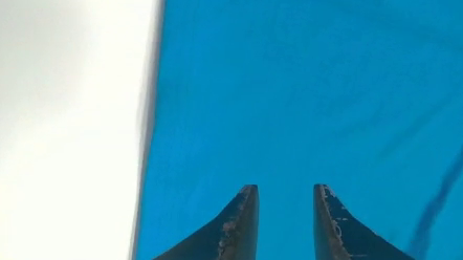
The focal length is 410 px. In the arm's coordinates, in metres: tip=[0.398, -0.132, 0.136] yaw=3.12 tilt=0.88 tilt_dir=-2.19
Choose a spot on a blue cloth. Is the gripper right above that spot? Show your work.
Blue cloth: at (358, 45)
Where the gripper would land: (168, 138)
Offset right in the picture ≈ 0.157 m
Offset up in the picture ≈ 0.056 m
Picture right, in the arm's axes = (cos(yaw), sin(yaw)) = (cos(3.12), sin(3.12)) = (-1.000, 0.022)
Picture up, in the arm's axes = (-sin(yaw), cos(yaw)) = (-0.022, -1.000)
Move = offset right × picture right + offset up × picture up = 0.157 × (-1.000, 0.022) + 0.056 × (-0.022, -1.000) = (-0.158, -0.053) m
Goal = tip + move = (0.398, -0.132) + (-0.158, -0.053) = (0.240, -0.185) m
Distance to move = √((-0.158)² + (-0.053)²) = 0.167 m
Lined up (within 0.02 m)? 0.167 ≥ 0.02, so no
